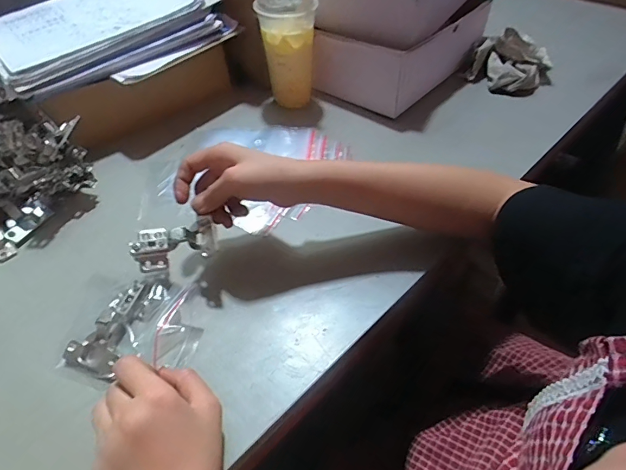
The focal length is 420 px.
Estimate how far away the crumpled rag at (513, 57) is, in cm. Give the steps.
Edges: (468, 65), (552, 65)
Physical size ~ 15.5 cm
Apparent size = 552 - 468 = 84 px
Depth = focal length * physical size / apparent size = 420 * 15.5 / 84 = 77.5 cm
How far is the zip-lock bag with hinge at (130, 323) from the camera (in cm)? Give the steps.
Edges: (57, 367), (201, 327)
Physical size ~ 14.8 cm
Apparent size = sqrt((201 - 57)**2 + (367 - 327)**2) = 149 px
Depth = focal length * physical size / apparent size = 420 * 14.8 / 149 = 41.7 cm
